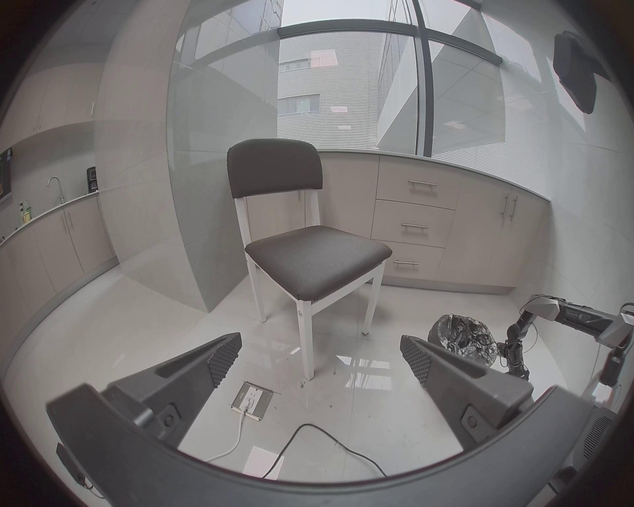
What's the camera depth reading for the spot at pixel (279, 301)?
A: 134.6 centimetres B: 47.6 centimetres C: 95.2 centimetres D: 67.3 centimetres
C
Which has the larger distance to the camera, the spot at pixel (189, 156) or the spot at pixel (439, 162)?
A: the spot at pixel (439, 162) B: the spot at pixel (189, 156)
A
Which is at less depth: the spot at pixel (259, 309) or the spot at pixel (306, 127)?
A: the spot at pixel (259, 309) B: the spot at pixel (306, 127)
A
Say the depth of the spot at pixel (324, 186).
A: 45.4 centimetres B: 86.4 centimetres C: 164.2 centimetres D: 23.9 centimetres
B
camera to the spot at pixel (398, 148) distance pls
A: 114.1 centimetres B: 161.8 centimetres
A
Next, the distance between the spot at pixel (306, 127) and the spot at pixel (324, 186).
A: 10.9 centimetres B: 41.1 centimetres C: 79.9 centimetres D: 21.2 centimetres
C
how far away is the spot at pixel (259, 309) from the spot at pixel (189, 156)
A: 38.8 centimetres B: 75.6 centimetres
B
